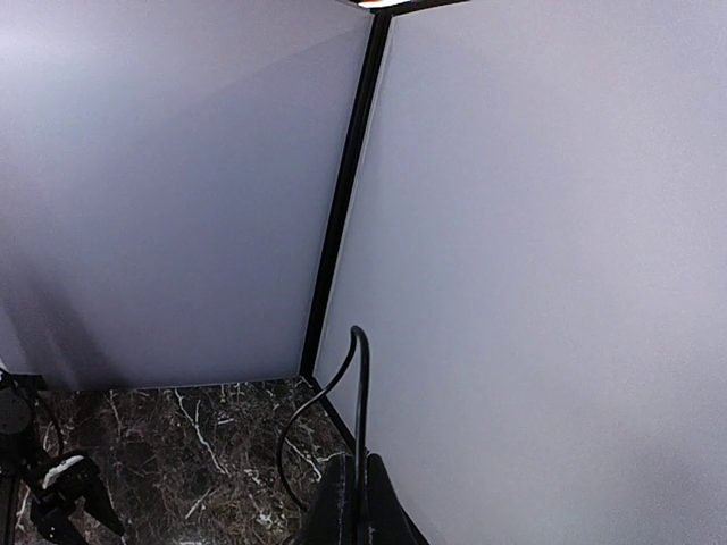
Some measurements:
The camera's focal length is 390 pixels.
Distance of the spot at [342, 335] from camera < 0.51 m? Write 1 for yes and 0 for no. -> 0
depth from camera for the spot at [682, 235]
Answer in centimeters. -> about 30.4 cm
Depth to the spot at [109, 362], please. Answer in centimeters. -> about 79.3 cm
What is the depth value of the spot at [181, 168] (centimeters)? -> about 71.8 cm
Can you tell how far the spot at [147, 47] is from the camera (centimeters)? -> about 58.0 cm
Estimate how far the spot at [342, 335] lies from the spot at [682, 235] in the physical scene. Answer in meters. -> about 0.750 m
